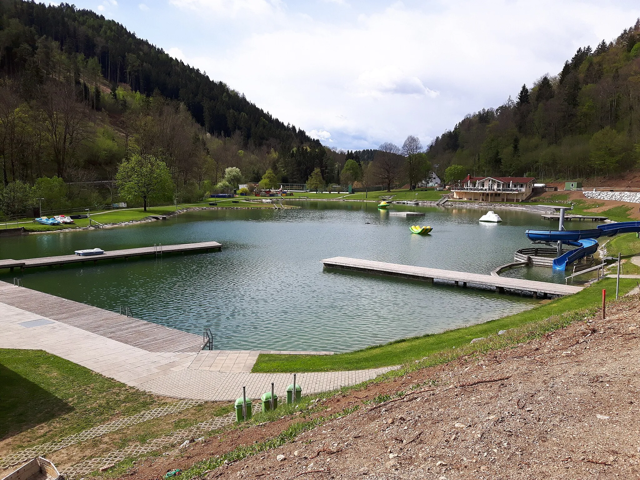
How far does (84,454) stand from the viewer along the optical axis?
930 cm

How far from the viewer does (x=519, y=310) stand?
24000 mm

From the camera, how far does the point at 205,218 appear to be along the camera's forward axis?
75.1m

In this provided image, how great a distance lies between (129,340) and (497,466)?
15.8 meters

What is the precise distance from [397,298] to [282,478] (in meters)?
20.8

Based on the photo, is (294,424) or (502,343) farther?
(502,343)

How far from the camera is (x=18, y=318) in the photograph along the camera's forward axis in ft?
64.4

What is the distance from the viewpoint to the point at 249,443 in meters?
8.49

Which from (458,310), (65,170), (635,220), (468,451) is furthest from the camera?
(65,170)

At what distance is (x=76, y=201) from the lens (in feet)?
224

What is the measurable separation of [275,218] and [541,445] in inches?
2820

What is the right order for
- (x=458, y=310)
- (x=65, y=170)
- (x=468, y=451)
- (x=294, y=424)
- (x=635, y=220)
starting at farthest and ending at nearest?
(x=65, y=170) > (x=635, y=220) > (x=458, y=310) > (x=294, y=424) > (x=468, y=451)

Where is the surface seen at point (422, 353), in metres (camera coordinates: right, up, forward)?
(3.76, -4.18, 15.23)

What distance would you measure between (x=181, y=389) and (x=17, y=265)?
94.1ft

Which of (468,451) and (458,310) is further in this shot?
(458,310)

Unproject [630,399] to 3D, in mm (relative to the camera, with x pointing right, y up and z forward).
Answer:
(5608, -2879, 7484)

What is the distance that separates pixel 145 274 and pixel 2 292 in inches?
384

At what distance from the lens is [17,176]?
69938mm

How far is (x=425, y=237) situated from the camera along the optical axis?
52625mm

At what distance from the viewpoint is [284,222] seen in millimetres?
69625

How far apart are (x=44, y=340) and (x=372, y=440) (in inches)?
606

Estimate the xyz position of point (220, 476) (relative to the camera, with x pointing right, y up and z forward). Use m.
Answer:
(-1.75, -4.17, 7.29)
